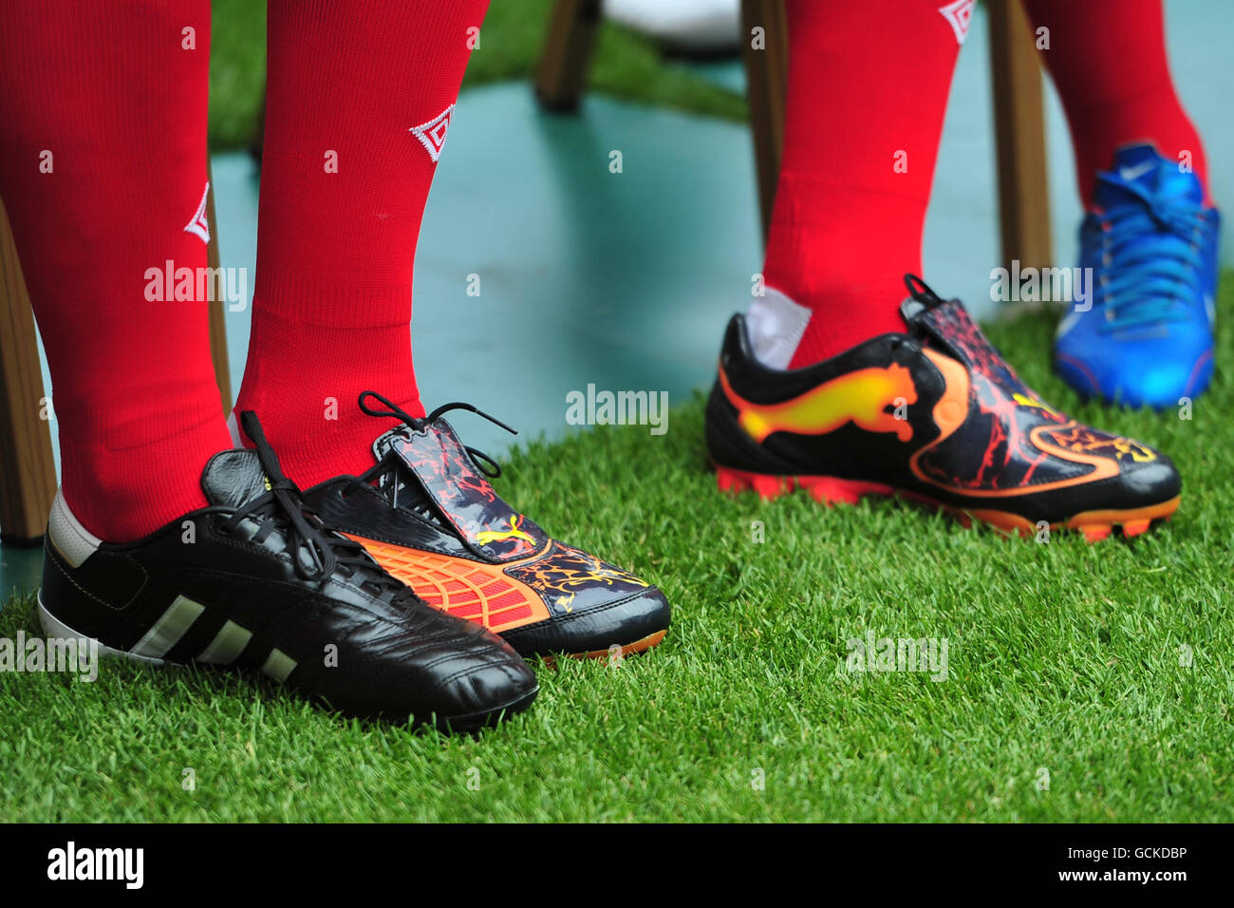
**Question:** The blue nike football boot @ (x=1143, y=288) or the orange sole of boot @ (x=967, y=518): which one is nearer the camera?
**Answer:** orange sole of boot

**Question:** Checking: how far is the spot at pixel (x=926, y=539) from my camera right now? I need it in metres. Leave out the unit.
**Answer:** 1.123

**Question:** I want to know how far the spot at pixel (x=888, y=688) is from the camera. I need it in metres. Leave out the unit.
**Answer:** 0.964

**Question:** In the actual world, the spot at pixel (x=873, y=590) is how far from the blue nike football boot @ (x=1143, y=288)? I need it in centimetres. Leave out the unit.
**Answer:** 40.8

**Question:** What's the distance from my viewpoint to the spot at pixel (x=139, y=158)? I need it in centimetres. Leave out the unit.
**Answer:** 90.3

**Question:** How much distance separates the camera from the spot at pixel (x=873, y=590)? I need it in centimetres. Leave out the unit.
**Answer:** 106.2

